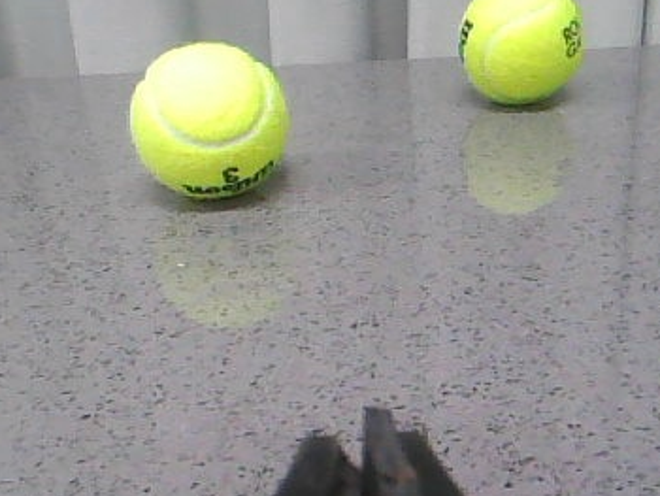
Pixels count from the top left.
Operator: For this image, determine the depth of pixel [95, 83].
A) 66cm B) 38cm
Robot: A
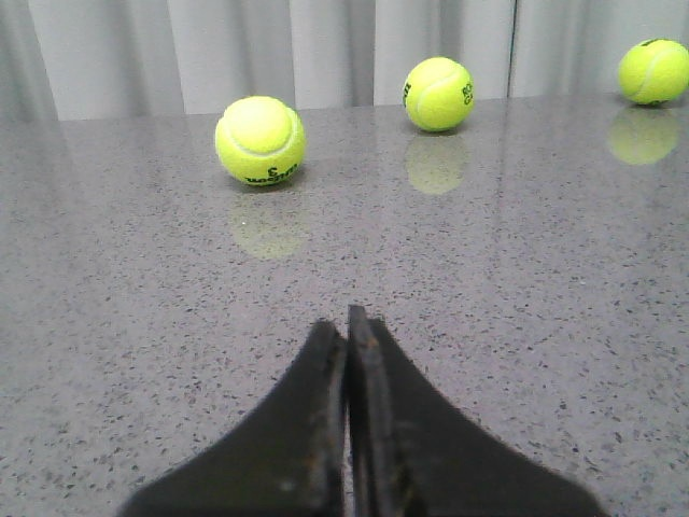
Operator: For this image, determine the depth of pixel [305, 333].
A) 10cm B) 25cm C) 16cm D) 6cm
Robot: B
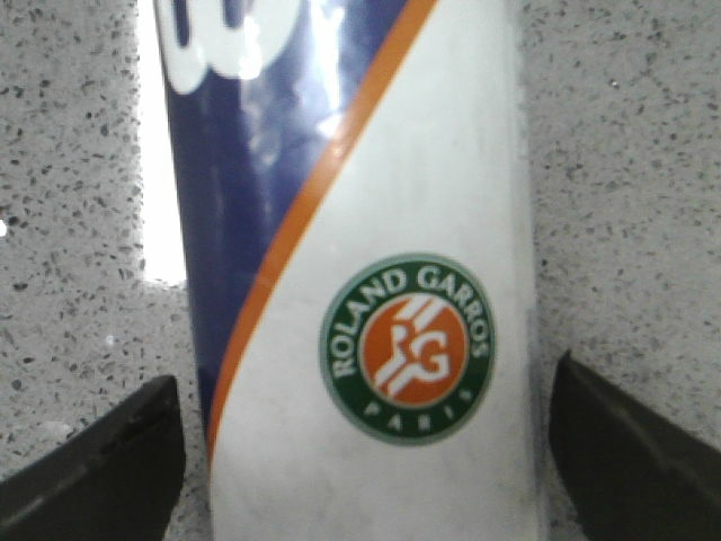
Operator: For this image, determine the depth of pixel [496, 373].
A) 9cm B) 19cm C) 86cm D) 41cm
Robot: A
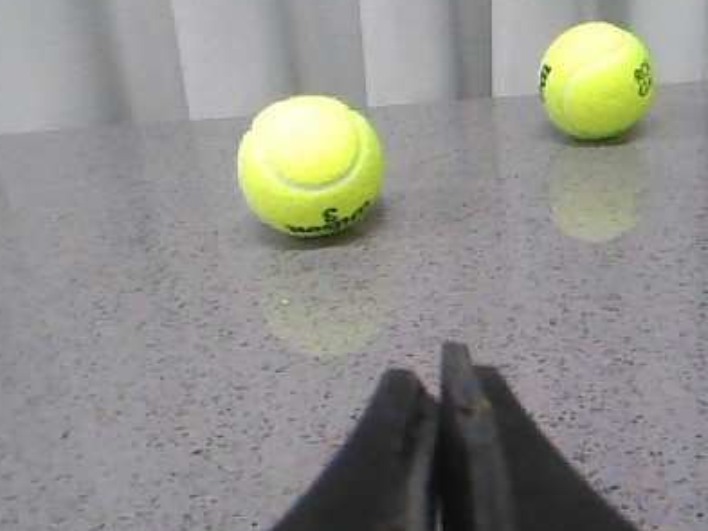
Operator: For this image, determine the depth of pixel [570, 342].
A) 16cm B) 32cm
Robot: B
